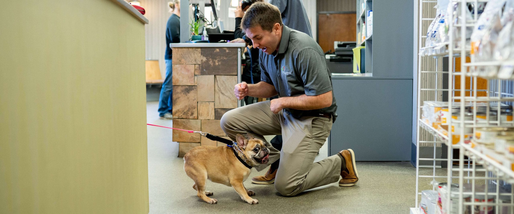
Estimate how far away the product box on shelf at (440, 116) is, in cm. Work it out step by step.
Edges: (421, 108), (468, 110)
True size ≈ 15.3 cm
Apparent size = √((468 - 421)² + (110 - 108)²) = 47 px
Focal length ≈ 380 px
Depth = focal length × true size / apparent size = 380 × 15.3 / 47 = 123.7 cm
